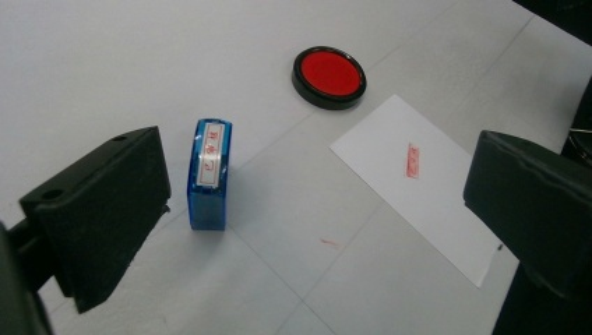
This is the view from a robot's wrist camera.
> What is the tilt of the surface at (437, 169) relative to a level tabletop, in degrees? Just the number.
0
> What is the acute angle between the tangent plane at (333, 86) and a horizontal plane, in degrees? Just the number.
1
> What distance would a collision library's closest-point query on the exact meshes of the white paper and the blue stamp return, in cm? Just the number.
9.5
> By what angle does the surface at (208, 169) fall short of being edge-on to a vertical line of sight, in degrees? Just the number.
79
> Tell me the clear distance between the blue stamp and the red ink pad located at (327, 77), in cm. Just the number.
10.0
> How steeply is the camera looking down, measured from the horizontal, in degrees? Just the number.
57
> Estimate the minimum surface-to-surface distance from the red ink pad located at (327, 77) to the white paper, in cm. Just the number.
1.5
